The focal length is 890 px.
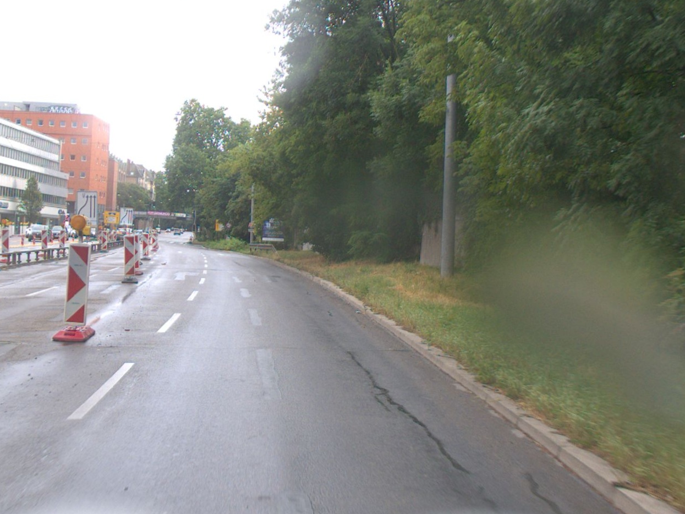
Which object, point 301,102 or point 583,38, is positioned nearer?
point 583,38

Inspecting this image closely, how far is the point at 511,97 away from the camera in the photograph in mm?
13116

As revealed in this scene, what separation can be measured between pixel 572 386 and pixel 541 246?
568 inches

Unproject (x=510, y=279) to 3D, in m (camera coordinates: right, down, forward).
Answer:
(4.17, 0.53, 22.37)

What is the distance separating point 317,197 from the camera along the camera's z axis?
120ft

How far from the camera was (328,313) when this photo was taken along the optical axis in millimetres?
17493

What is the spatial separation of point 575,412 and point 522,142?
4.78 meters

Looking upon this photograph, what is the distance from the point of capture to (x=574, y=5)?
1116 cm

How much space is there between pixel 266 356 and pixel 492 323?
390 cm

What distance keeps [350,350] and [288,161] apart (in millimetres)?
30150

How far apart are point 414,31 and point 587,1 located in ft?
27.0

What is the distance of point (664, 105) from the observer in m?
10.7

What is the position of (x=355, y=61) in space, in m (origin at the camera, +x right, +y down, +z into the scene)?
(0.46, -6.60, 31.42)

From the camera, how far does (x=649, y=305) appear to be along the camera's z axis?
428 inches

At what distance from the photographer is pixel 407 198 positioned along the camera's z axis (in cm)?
2884

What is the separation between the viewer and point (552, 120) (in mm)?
10941

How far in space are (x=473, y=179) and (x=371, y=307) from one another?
13.5ft

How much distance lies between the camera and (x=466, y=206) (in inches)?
961

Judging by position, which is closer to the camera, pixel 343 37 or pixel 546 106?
pixel 546 106

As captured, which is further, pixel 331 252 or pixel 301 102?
pixel 331 252

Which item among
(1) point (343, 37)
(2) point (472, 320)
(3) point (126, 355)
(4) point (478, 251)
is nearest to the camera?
(3) point (126, 355)

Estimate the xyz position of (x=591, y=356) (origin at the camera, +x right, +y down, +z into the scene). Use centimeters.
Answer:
(284, 108, 1037)

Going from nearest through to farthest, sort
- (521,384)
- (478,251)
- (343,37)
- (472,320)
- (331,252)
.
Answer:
(521,384)
(472,320)
(478,251)
(343,37)
(331,252)
